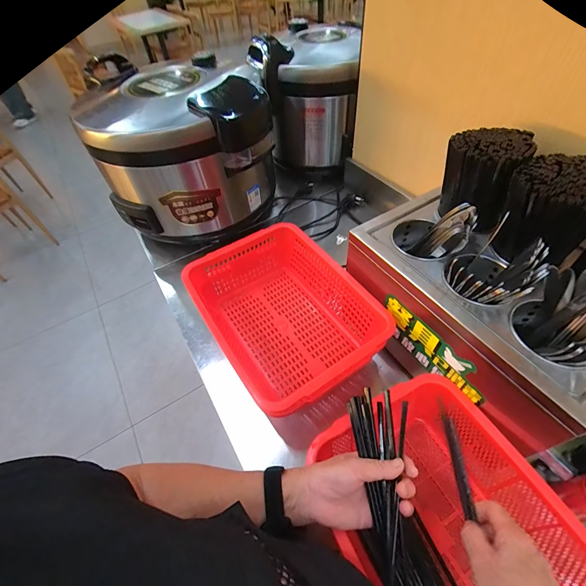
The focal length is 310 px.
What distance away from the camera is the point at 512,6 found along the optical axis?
46.7 centimetres

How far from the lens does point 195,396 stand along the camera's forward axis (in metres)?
1.404

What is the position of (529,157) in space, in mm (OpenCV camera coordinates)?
(334, -192, 435)

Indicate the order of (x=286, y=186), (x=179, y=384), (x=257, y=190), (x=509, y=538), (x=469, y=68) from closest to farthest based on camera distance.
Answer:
(x=509, y=538) < (x=469, y=68) < (x=257, y=190) < (x=286, y=186) < (x=179, y=384)

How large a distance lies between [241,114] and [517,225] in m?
0.558

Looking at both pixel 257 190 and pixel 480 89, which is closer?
pixel 480 89

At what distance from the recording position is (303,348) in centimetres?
60.5

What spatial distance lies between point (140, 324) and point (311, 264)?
141.7 cm

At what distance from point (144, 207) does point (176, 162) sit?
15.1 cm

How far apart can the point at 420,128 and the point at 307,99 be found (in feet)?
1.136

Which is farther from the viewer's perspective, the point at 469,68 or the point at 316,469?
the point at 469,68

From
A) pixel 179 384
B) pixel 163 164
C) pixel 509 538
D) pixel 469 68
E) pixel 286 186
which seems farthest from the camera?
pixel 179 384

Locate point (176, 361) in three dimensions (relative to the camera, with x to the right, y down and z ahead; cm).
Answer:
(-59.6, 35.2, 157.8)

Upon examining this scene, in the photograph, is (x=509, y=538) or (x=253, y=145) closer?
(x=509, y=538)

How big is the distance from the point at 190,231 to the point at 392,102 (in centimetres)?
58.3

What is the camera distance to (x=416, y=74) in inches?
25.16

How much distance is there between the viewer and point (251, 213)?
2.753 ft

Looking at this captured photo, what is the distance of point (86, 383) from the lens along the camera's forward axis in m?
1.633

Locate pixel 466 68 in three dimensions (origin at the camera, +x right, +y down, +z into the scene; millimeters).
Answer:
(313, -405, 557)

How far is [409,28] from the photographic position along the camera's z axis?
60.0 centimetres

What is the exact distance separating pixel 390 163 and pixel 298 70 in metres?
0.342

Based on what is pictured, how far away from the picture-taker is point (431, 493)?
469 mm

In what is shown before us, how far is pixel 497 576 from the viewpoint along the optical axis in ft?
0.928
